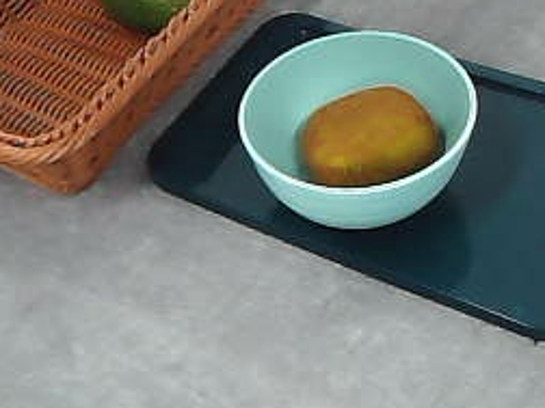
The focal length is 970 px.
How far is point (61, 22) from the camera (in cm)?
65.2
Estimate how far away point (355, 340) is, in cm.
48.3
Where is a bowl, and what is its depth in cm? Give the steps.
Pixel: (325, 70)
Edges: (256, 170), (471, 84)
Size in pixels = √((471 - 256)² + (170 - 84)²) = 232 px
Actual size ≈ 11.8 cm
Distance = focal length · actual size / size in pixels = 970 · 11.8 / 232 = 49.3 cm
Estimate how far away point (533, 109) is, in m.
0.554
